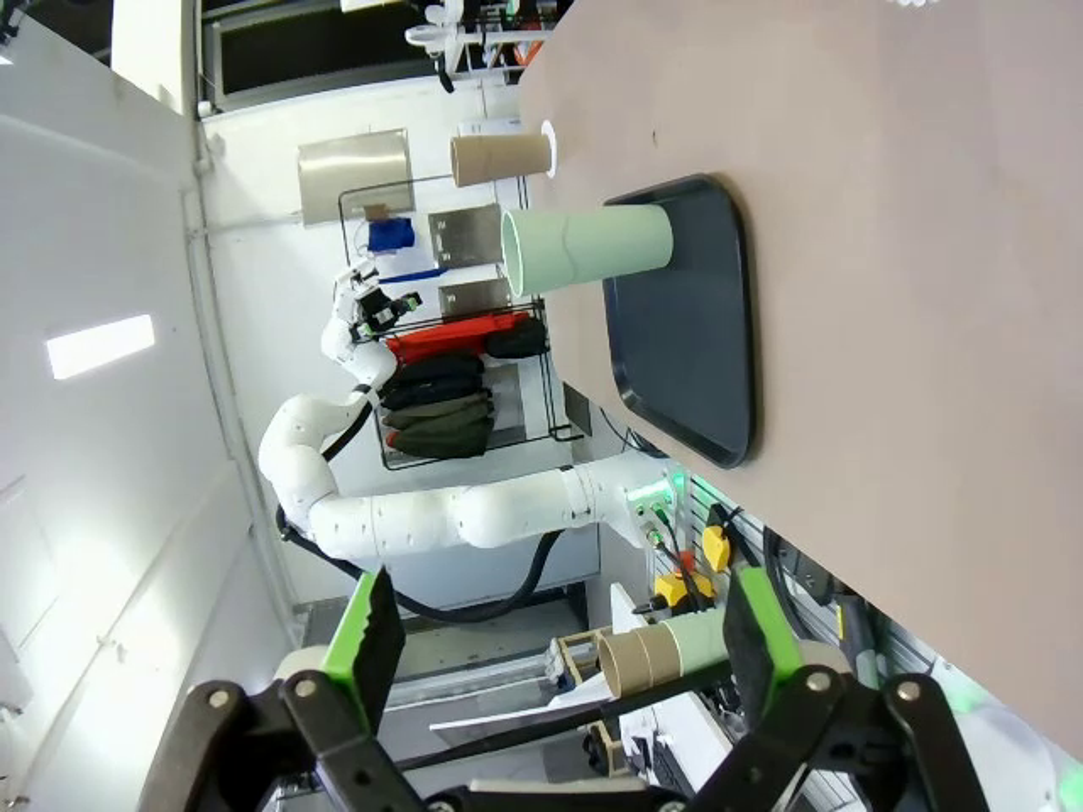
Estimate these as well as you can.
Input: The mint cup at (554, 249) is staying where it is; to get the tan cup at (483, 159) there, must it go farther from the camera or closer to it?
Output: closer
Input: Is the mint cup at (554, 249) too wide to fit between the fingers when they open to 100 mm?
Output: no
